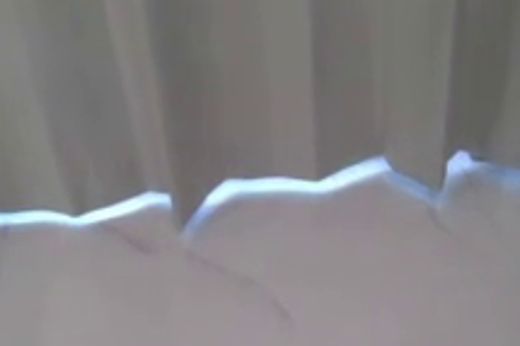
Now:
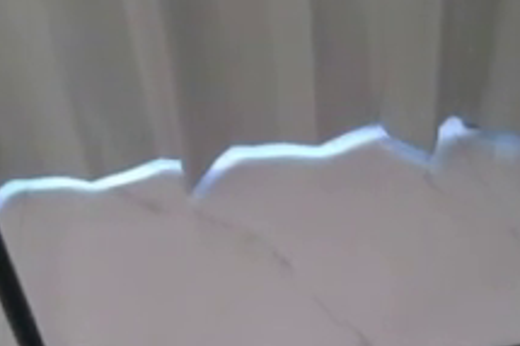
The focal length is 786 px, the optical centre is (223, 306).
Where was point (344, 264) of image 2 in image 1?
[346, 315]
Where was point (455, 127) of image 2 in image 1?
[464, 160]
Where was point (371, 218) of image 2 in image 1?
[374, 262]
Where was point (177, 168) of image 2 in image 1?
[167, 202]
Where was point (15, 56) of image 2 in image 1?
out of view
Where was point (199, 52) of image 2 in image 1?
[191, 82]
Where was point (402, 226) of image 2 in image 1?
[408, 271]
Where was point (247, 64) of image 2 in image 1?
[243, 94]
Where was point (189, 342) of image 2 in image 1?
out of view
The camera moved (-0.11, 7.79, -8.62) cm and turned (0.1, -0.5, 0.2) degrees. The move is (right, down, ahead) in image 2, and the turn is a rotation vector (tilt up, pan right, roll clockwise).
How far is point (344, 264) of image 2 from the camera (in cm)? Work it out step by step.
In image 1: (346, 315)
Lens distortion: small
Without the rotation = (346, 315) rotated by (-0.1, 0.5, -0.2) degrees = (353, 316)
Disparity in y = 316 - 264 = 52 px
Pixels from centre = 316 - 306 = 10 px
Depth = (focal length · move down - pixels from centre · move ahead) / disparity = (786 · 7.79 - 10 · (-8.62)) / 52 = (6122.94 - (-86.2)) / 52 = 6209.14 / 52 = 119.4 cm
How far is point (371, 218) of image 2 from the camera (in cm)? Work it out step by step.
In image 1: (374, 262)
Lens distortion: small
Without the rotation = (374, 262) rotated by (-0.1, 0.5, -0.2) degrees = (381, 263)
Disparity in y = 263 - 218 = 45 px
Pixels from centre = 263 - 306 = -43 px
Depth = (focal length · move down - pixels from centre · move ahead) / disparity = (786 · 7.79 - (-43) · (-8.62)) / 45 = (6122.94 - 370.66) / 45 = 5752.28 / 45 = 127.8 cm
